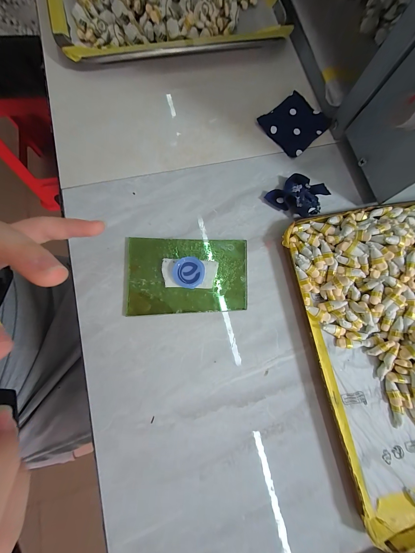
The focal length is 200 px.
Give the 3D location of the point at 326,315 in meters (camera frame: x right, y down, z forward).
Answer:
(0.101, 0.033, 0.173)

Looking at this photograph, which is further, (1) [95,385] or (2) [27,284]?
(2) [27,284]

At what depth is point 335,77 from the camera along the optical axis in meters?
0.216

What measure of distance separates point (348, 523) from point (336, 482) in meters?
0.025

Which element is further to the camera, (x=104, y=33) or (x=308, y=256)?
(x=104, y=33)

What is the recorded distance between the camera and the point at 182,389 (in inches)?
6.37

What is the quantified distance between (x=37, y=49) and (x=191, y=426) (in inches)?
29.90

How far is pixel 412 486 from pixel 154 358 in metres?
0.218

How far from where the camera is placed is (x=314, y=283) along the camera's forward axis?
0.590 ft

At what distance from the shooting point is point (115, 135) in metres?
0.207

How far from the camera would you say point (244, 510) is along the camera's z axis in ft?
0.488

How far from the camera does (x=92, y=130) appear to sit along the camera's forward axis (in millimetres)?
207

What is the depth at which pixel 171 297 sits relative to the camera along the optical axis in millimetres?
173

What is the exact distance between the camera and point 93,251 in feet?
0.590

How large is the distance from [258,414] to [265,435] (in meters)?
0.015

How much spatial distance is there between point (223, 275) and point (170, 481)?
6.25 inches

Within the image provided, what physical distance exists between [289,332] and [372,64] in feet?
0.770

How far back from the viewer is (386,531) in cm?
14.4

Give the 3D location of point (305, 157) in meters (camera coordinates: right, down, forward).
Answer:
(0.104, -0.126, 0.216)

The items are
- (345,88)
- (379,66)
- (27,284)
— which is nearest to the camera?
(379,66)

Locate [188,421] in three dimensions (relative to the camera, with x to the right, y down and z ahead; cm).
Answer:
(-1.5, 11.2, 15.7)

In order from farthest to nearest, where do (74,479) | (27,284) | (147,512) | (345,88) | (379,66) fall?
(74,479) > (27,284) > (345,88) > (379,66) > (147,512)

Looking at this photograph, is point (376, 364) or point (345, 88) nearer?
point (376, 364)
